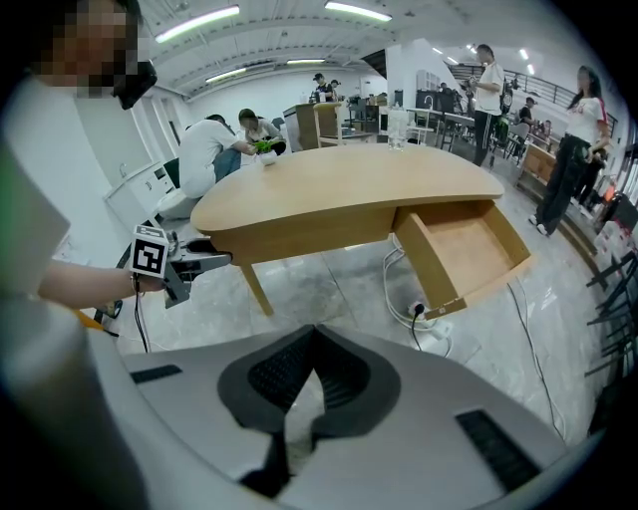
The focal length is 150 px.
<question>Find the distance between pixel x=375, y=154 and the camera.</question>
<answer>Depth: 43.7 centimeters.</answer>
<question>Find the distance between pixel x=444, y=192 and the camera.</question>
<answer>Depth: 23.8 centimeters.</answer>
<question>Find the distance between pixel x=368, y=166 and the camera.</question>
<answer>Depth: 35.5 centimeters.</answer>
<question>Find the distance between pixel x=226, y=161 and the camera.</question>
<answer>Depth: 107.8 centimeters.</answer>
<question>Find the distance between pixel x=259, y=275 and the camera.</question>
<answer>Depth: 73.4 centimeters.</answer>
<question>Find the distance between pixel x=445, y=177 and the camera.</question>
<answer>Depth: 28.8 centimeters.</answer>
